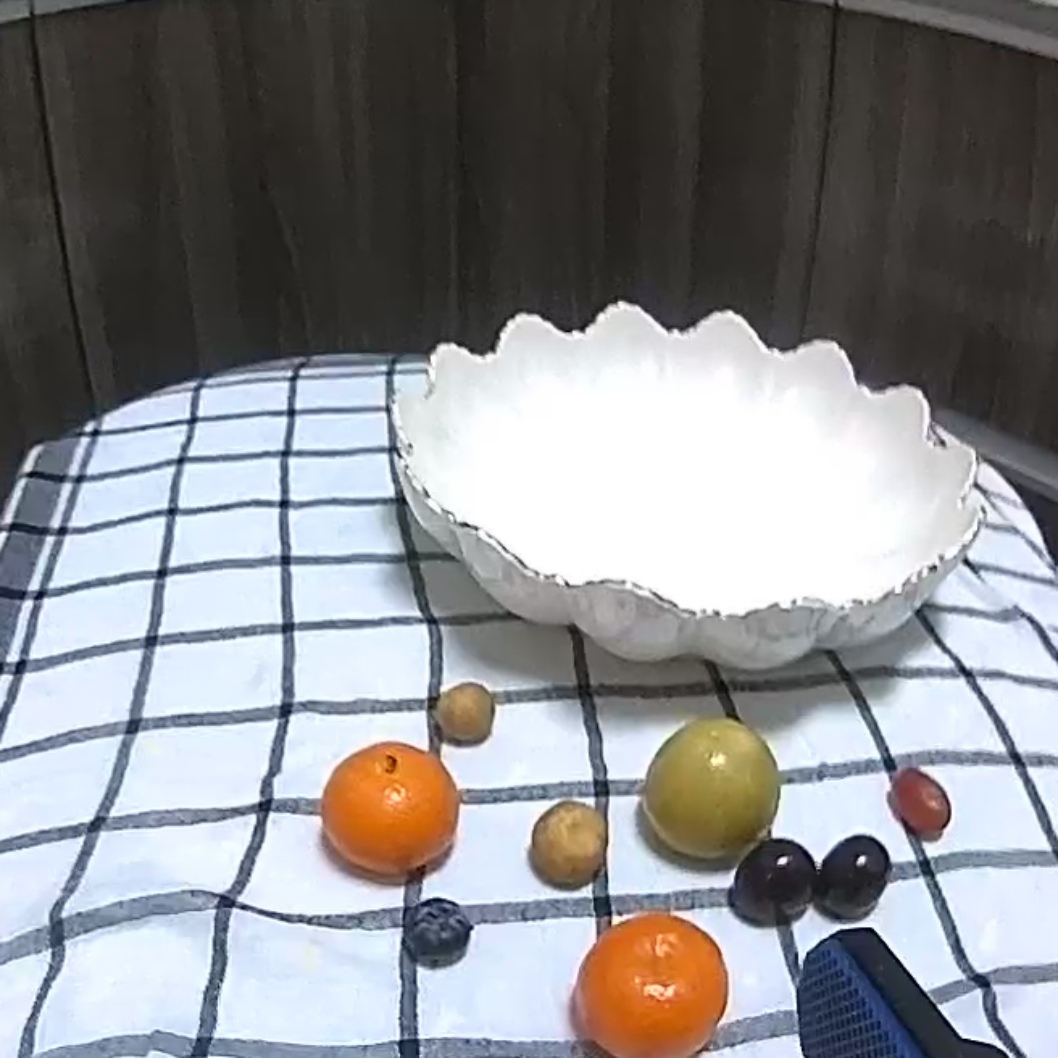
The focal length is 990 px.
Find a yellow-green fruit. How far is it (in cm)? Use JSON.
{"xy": [712, 783], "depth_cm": 31.3}
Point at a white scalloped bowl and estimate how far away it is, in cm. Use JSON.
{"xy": [641, 484], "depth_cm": 52.5}
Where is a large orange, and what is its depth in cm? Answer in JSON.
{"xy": [649, 994], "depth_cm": 25.7}
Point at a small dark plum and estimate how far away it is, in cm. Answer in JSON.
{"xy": [855, 870], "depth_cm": 29.9}
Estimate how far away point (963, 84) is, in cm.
55.0
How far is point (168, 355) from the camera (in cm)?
78.2
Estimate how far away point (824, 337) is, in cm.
75.4
